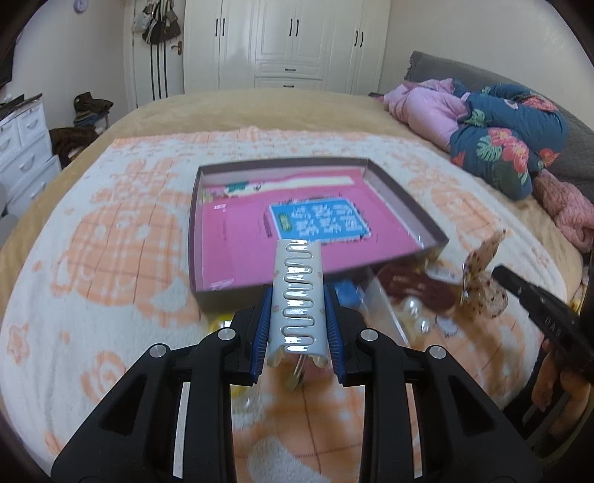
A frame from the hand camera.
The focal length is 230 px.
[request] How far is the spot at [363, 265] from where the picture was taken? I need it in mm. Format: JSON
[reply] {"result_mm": 209}
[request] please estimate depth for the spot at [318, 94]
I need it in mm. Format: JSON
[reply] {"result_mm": 1313}
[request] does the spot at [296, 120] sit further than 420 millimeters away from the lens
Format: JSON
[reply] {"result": true}
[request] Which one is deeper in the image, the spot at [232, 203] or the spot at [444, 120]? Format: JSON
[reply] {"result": "spot at [444, 120]"}
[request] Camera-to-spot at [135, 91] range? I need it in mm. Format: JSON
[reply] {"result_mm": 2062}
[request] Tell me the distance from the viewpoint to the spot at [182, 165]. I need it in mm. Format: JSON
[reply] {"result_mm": 396}
